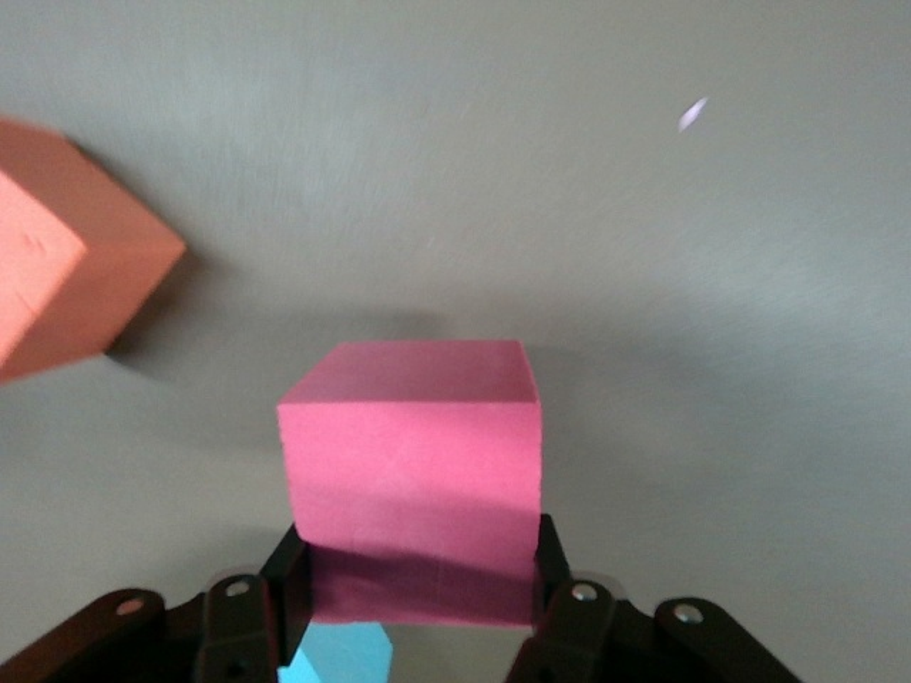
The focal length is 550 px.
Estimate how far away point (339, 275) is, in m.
0.219
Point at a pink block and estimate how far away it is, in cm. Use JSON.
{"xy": [413, 437], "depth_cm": 12.5}
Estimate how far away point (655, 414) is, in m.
0.229
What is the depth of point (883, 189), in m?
0.212
